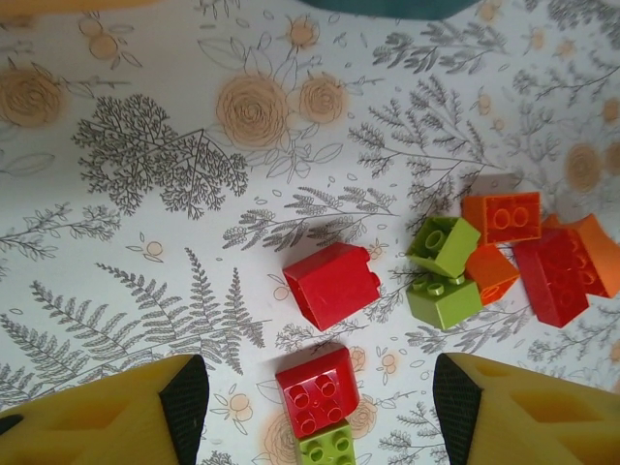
Q1. If the red block at pixel column 320, row 387 is struck on the side facing away from the lime green lego at pixel column 444, row 242, which way does it get knocked from the camera's view, left or right?
1) left 2) right
A1. 2) right

Q2. To push the lime green lego at pixel column 444, row 242 off the nearer of the photo's left and right edges, which side of it do I poke, right or left?
1) right 2) left
A2. 2) left

